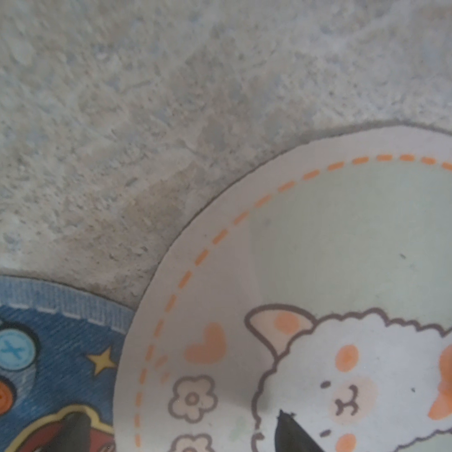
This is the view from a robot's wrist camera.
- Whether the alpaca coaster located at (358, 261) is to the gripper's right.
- yes
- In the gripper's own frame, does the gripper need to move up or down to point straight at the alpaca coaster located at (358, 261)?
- up
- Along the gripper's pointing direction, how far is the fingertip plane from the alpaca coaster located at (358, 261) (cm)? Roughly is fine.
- 2 cm
